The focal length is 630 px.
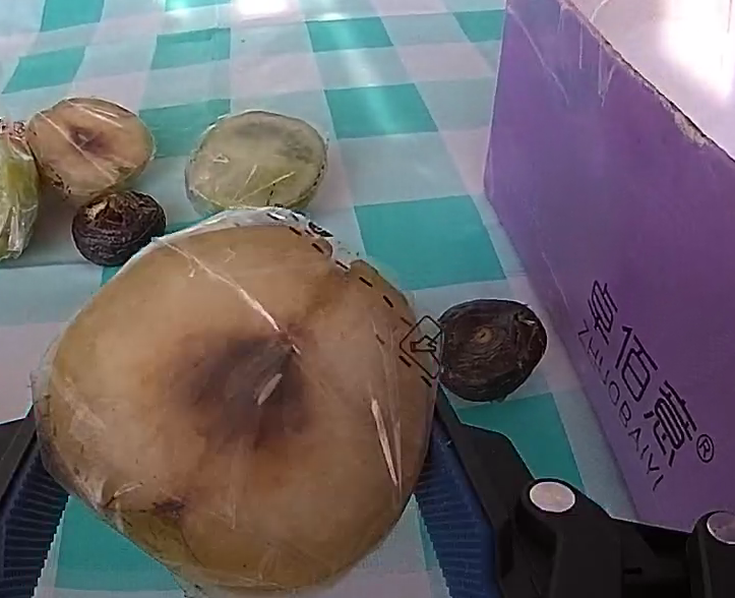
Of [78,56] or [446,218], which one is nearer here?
[446,218]

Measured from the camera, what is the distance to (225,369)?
0.091 meters

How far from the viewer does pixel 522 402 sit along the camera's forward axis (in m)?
0.219

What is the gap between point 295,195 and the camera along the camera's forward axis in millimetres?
250

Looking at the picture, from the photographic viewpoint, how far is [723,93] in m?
0.304

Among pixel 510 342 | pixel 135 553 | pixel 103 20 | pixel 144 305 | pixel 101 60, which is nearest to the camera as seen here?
pixel 144 305

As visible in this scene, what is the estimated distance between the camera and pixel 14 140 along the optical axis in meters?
0.237

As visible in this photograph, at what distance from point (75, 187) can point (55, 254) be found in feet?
0.108

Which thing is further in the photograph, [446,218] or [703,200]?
[446,218]

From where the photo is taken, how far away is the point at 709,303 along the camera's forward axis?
0.132 m

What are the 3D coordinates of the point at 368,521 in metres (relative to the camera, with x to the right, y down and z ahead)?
(0.001, 0.033, 0.090)

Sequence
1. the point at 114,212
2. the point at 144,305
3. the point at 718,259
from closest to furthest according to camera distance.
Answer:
the point at 144,305
the point at 718,259
the point at 114,212

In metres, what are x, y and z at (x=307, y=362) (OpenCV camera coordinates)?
(-0.009, 0.010, 0.093)

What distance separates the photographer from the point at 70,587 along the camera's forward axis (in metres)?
0.163

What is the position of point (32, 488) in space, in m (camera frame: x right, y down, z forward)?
(-0.048, 0.030, 0.082)

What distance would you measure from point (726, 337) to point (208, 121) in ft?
0.969

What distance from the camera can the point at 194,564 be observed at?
0.271 feet

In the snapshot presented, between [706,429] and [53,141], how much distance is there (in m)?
0.289

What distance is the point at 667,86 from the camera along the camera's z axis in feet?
0.970

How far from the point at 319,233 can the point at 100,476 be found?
0.055 meters

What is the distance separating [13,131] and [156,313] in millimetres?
204

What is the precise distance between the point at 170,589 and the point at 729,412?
0.516ft

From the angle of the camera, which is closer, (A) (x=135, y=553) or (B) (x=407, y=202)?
(A) (x=135, y=553)
